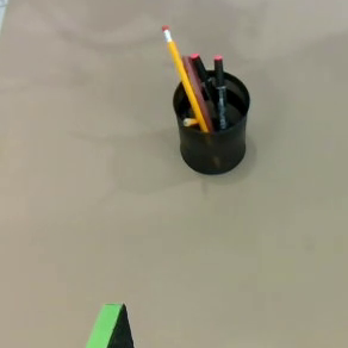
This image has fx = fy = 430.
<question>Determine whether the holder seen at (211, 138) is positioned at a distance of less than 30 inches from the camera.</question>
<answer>yep</answer>
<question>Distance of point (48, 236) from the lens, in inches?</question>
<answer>about 20.1 inches</answer>
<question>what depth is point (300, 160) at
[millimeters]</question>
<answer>about 522 millimeters</answer>
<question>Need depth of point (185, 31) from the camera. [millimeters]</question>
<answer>about 635 millimeters</answer>
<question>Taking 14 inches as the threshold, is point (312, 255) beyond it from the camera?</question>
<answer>yep</answer>
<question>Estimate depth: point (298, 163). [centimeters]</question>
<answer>about 52.0 centimeters</answer>
